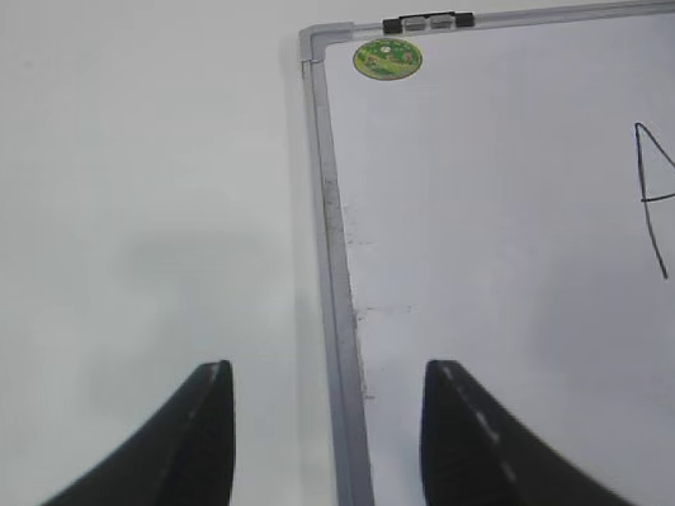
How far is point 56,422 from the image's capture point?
0.333 meters

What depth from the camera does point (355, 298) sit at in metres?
0.371

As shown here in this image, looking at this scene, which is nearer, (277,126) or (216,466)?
(216,466)

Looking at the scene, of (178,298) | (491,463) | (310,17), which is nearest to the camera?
(491,463)

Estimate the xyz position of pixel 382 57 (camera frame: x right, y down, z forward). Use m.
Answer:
(0.037, -0.161, 0.515)

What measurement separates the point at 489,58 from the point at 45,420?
1.346ft

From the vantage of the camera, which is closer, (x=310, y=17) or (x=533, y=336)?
(x=533, y=336)

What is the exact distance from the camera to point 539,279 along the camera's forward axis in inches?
14.68

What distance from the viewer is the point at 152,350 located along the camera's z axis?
14.14 inches

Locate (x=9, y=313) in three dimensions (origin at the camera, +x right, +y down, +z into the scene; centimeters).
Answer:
(-19.9, 3.7, 37.6)

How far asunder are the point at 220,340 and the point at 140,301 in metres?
0.059

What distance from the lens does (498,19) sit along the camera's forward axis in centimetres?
54.2

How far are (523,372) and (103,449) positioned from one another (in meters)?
0.224

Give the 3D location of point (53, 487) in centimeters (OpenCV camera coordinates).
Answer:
(-14.2, 11.7, 31.3)

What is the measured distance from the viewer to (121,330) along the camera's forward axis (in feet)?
1.206

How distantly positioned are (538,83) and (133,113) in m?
0.316

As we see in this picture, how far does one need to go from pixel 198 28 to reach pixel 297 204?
0.780 feet

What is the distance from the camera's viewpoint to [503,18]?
21.37 inches

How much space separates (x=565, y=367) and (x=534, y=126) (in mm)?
193

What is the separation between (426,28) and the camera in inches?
21.14

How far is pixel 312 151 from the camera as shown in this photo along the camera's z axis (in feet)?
1.488

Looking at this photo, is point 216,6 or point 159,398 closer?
point 159,398

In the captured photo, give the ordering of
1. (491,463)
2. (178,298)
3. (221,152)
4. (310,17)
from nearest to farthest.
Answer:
(491,463) → (178,298) → (221,152) → (310,17)
